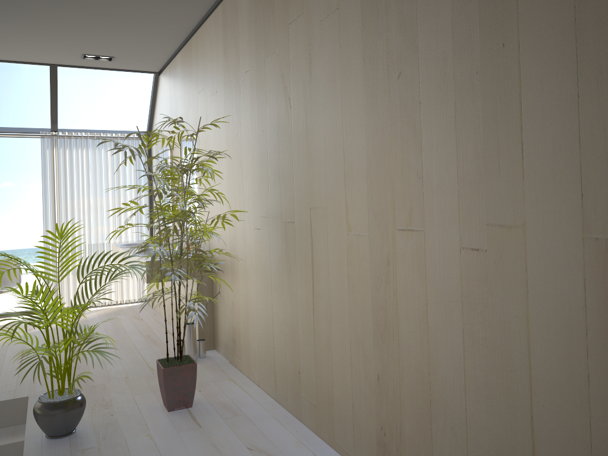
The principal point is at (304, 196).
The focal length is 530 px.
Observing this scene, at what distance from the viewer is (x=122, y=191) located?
646 centimetres

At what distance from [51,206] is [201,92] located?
2.80m

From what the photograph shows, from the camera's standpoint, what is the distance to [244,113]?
3.57m

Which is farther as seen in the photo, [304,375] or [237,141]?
[237,141]

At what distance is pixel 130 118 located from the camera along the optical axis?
52.9ft

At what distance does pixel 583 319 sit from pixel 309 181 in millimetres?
1586

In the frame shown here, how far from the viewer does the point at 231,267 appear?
12.8 feet

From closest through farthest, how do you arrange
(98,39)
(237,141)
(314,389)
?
(314,389) < (237,141) < (98,39)

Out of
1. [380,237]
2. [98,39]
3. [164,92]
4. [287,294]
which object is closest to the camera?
[380,237]

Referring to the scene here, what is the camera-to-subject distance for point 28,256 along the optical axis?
15162 millimetres

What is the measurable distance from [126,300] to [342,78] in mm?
5022

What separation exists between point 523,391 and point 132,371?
10.1 feet

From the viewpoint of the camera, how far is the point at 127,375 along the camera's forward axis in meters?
3.76

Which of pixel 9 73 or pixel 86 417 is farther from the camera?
pixel 9 73

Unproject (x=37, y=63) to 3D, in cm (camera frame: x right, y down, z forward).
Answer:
(-282, -141, 555)

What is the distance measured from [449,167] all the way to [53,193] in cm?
550

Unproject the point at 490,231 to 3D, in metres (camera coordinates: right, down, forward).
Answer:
(0.57, 0.11, 1.62)

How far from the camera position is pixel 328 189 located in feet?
8.30

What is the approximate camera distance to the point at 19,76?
1516 cm

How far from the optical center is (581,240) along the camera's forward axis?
1340 millimetres

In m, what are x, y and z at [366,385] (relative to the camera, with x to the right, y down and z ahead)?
(0.27, 0.81, 2.27)

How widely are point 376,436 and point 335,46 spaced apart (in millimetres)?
1730

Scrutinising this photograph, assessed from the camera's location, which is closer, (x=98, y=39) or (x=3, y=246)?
(x=98, y=39)
